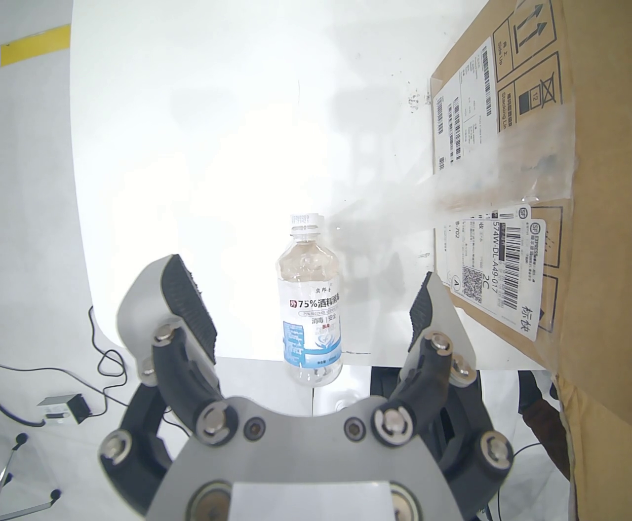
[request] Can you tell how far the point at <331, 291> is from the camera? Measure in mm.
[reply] Around 233 millimetres.
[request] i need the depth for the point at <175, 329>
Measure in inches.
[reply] Around 3.3 inches.
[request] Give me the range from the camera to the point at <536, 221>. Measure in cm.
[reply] Around 12.6 centimetres.
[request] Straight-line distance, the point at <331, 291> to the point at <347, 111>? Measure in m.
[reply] Around 0.193 metres.
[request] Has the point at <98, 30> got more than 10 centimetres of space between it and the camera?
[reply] Yes.
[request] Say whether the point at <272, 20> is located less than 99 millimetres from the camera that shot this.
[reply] No.
